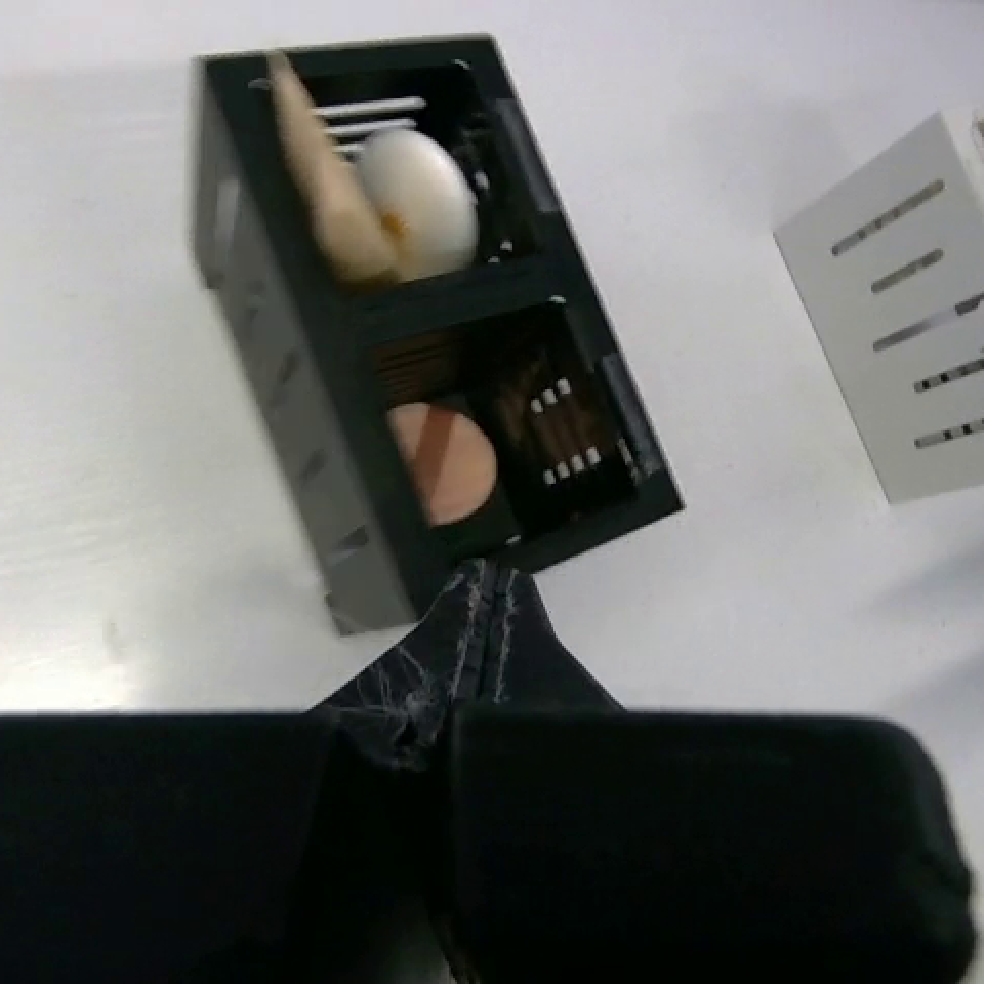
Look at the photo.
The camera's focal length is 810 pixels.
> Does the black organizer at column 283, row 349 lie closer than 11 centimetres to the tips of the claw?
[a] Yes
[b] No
b
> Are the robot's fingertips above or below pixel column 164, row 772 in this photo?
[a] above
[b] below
a
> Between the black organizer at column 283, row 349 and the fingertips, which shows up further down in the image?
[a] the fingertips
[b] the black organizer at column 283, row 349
a
